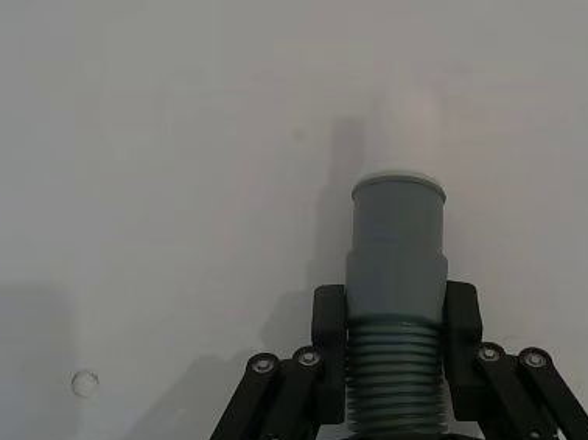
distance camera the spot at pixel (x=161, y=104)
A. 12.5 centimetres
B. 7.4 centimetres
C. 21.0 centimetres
C
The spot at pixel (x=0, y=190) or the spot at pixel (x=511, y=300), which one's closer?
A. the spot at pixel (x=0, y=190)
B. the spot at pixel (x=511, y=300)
B
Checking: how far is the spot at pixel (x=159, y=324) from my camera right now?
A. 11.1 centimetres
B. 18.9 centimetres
B
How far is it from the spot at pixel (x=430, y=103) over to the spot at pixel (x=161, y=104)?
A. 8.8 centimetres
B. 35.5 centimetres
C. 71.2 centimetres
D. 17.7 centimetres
A
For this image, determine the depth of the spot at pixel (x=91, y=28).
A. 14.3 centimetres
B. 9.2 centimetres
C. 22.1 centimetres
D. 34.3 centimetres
C
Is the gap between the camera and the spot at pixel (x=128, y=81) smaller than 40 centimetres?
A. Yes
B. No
A
